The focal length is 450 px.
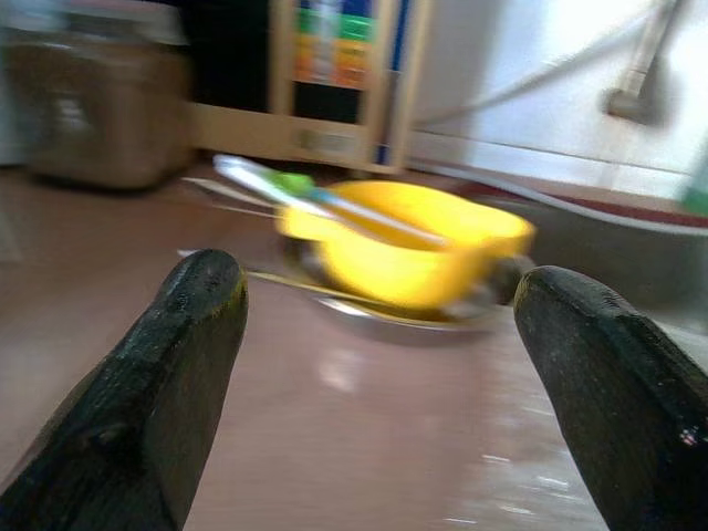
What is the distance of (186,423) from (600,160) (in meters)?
0.665

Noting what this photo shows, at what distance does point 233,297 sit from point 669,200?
696mm

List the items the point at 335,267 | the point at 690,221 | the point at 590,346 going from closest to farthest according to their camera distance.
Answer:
1. the point at 590,346
2. the point at 335,267
3. the point at 690,221

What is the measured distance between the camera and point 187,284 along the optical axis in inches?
3.31

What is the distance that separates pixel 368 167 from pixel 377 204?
0.151 metres

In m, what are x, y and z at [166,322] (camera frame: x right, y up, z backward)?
(-0.030, -0.009, -0.071)

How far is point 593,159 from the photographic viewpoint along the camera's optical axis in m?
0.603

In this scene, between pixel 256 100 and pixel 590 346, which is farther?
pixel 256 100

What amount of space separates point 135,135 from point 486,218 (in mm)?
280

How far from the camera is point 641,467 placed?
63mm

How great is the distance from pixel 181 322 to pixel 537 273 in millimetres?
72

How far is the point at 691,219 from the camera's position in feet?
1.836

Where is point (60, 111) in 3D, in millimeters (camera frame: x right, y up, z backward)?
(-226, 119, -341)

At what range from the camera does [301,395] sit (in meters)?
0.217

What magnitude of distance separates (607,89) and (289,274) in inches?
20.24

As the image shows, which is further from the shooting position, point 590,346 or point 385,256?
point 385,256

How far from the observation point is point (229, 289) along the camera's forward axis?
0.292ft

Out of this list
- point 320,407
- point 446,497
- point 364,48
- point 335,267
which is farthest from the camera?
point 364,48

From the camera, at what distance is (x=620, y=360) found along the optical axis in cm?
6.7

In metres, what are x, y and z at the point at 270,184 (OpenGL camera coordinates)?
(-0.050, 0.048, -0.264)

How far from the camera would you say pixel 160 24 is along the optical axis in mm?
359

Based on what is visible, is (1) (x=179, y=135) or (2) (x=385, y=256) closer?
(2) (x=385, y=256)

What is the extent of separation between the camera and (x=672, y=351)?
0.067 m
